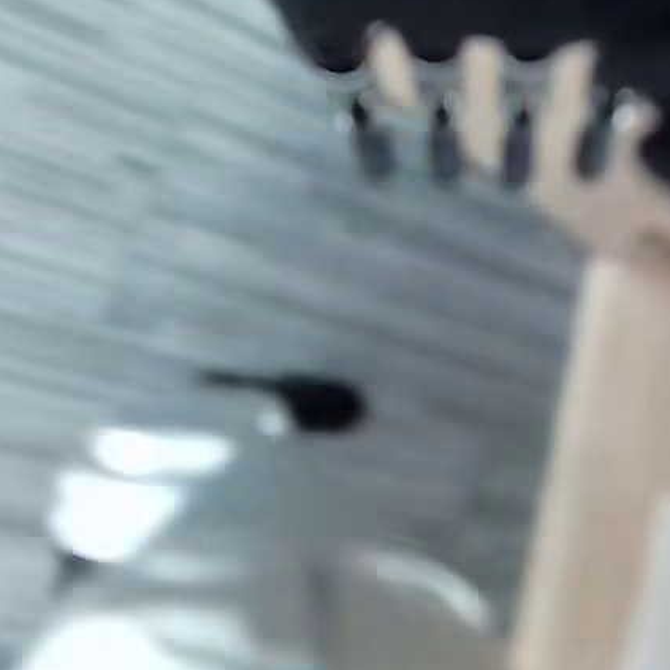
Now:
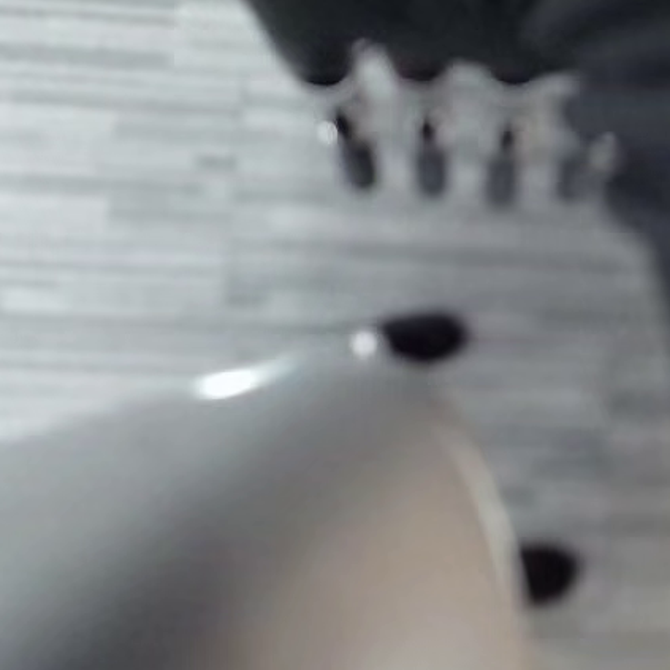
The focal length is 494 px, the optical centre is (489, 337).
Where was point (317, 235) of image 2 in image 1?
[231, 272]
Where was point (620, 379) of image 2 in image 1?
[493, 478]
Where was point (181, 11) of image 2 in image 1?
out of view
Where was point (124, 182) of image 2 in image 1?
[17, 155]
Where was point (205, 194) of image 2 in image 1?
[113, 195]
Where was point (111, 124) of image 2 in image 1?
[23, 87]
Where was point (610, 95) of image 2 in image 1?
moved
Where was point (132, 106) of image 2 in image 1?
[54, 76]
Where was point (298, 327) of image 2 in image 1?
[181, 362]
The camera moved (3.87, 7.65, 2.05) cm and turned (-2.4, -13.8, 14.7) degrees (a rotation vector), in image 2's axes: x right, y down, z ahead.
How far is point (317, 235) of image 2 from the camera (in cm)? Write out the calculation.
Match in image 1: (231, 272)
Lens distortion: small
With the camera's turn undone = (231, 272) rotated by (2.4, 13.8, -14.7) degrees = (357, 305)
Shift in y = 305 - 235 = 70 px
Pixels from centre = 305 - 337 = -32 px
Depth = (focal length · move down - pixels from centre · move ahead) / shift = (494 · 7.65 - (-32) · 2.05) / 70 = (3779.1 - (-65.6)) / 70 = 3844.7 / 70 = 54.9 cm
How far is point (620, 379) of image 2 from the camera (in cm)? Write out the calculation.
Match in image 1: (493, 478)
Lens distortion: small
With the camera's turn undone = (493, 478) rotated by (2.4, 13.8, -14.7) degrees = (647, 440)
Shift in y = 440 - 379 = 61 px
Pixels from centre = 440 - 337 = 103 px
Depth = (focal length · move down - pixels from centre · move ahead) / shift = (494 · 7.65 - 103 · 2.05) / 61 = (3779.1 - 211.15) / 61 = 3567.95 / 61 = 58.5 cm
